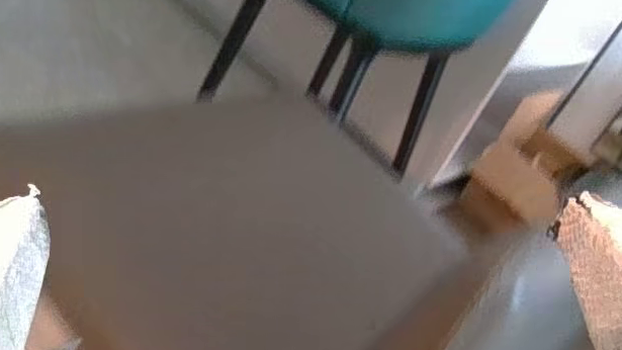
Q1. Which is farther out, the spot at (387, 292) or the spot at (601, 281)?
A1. the spot at (387, 292)

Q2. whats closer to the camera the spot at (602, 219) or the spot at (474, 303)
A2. the spot at (602, 219)

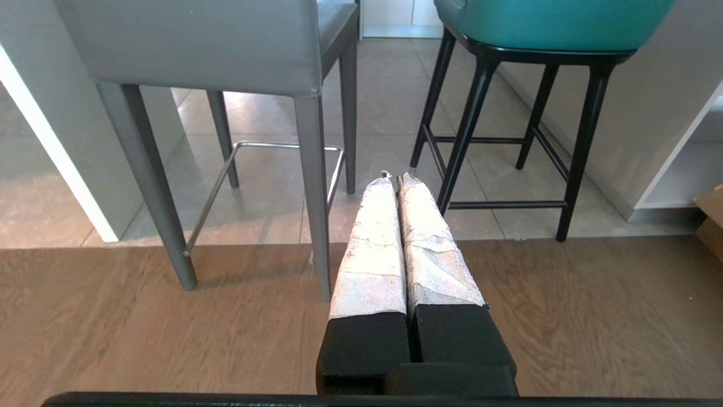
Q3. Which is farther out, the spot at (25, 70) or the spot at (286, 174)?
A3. the spot at (286, 174)

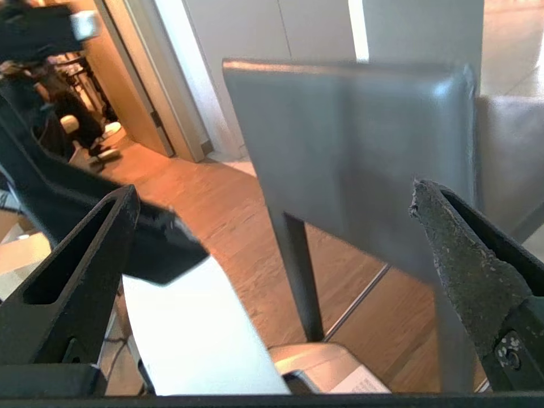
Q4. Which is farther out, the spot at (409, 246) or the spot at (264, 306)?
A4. the spot at (264, 306)

